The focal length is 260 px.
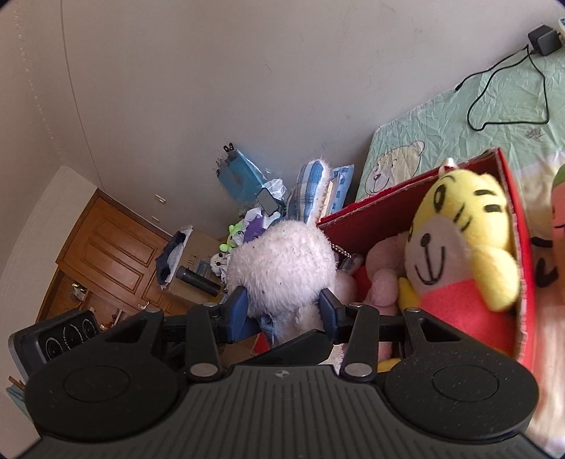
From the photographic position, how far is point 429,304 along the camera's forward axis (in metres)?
0.163

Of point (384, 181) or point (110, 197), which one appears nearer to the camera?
point (384, 181)

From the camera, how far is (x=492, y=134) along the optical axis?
296 mm

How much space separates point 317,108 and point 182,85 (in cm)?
45.8

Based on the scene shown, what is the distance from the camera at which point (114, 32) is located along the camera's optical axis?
0.549 m

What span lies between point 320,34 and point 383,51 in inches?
5.69

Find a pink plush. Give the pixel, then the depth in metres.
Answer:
(383,272), 0.243 metres

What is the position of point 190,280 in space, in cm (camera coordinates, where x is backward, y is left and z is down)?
(-106.2, 39.8, 21.6)

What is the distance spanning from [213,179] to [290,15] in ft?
2.822

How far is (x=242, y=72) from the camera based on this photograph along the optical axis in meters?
0.635

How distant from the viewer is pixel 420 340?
6.5cm

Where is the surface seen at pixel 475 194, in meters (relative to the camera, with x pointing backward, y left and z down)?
(-0.134, -0.122, -0.022)

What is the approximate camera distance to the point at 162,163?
1229mm

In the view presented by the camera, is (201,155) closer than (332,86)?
No

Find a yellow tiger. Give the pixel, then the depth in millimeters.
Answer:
(459, 244), 141 millimeters

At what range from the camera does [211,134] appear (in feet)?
3.003

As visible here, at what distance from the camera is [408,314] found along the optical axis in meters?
0.084

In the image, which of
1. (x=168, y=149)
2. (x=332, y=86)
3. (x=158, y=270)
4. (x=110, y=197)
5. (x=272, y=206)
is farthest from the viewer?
(x=110, y=197)

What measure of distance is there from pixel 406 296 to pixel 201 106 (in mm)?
852

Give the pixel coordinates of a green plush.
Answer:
(558,208)
